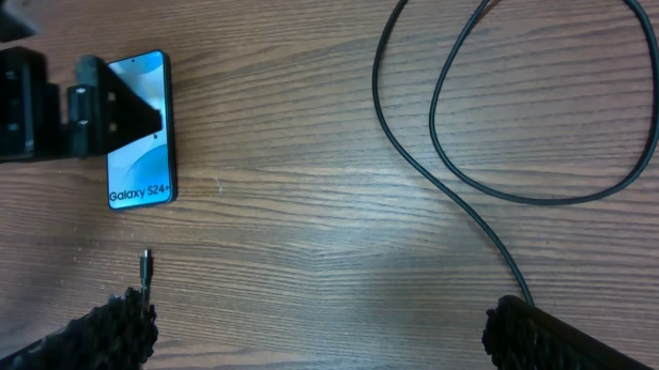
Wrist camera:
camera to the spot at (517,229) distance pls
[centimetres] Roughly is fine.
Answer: about 27 cm
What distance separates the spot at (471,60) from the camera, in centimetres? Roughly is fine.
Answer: about 29 cm
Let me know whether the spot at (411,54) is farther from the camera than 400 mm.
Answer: no
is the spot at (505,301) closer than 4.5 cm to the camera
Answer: no
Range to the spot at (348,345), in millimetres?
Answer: about 291 mm
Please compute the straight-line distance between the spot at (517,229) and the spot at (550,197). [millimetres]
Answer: about 36 mm
